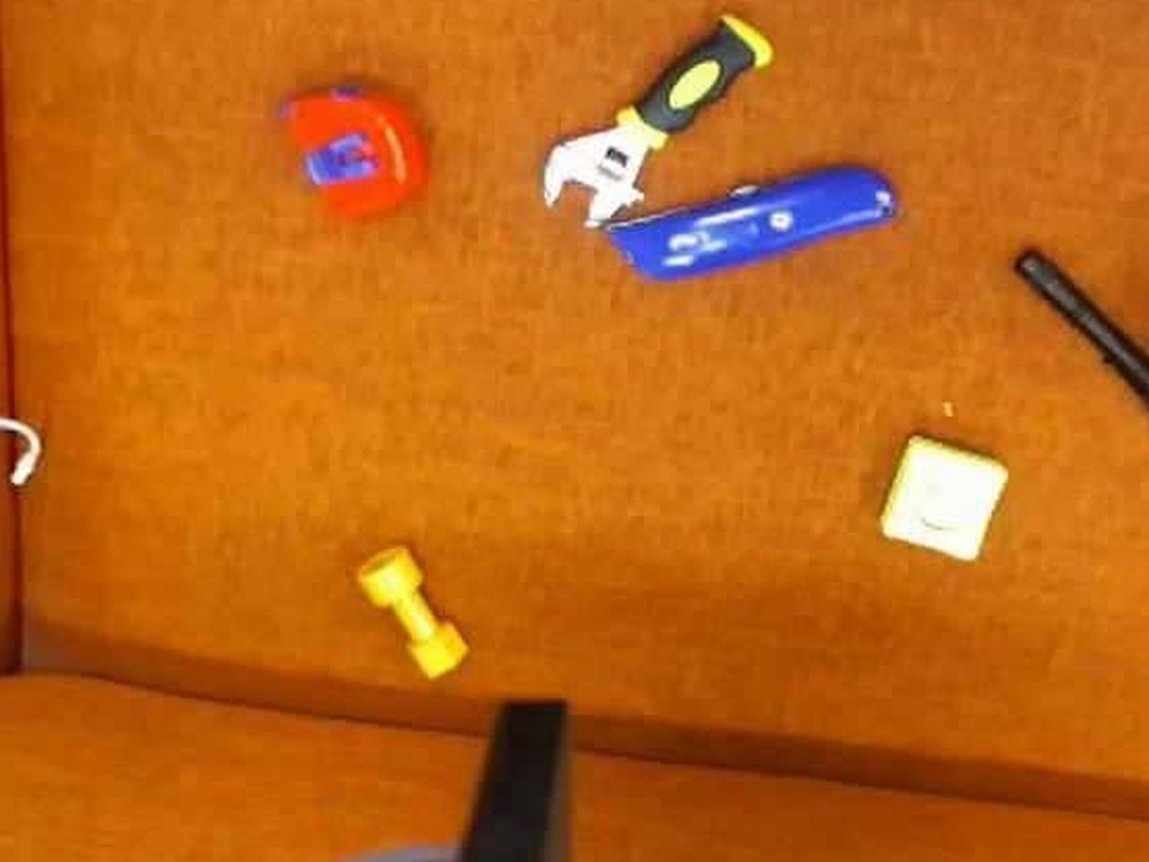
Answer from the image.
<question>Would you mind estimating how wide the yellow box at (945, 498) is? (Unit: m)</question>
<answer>around 0.06 meters</answer>
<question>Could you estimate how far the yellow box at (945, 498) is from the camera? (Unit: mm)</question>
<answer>around 795 millimeters</answer>
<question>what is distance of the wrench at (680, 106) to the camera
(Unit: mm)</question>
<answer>around 737 millimeters</answer>
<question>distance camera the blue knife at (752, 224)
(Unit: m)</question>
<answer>around 0.75 meters</answer>
